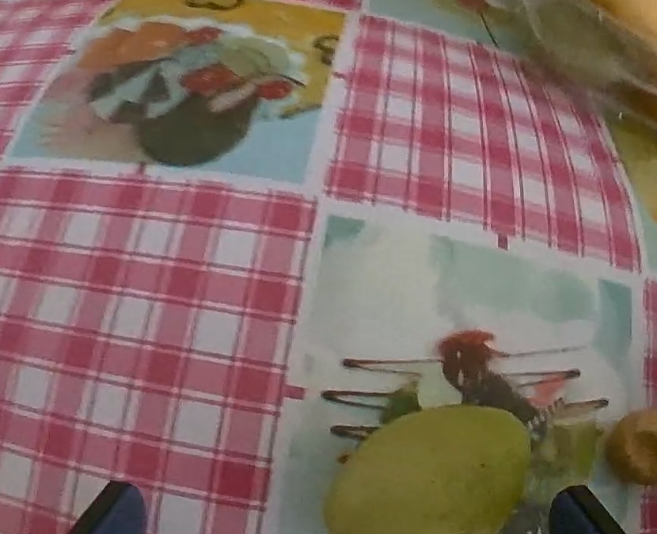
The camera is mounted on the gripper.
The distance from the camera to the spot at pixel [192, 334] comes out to 0.133m.
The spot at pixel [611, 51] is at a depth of 0.174m.
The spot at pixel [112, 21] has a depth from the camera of 0.194m.
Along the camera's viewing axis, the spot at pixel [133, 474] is 0.113m out.
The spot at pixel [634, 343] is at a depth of 0.148m.
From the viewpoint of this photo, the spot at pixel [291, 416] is 0.126m away.
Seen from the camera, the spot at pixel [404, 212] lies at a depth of 0.157m.
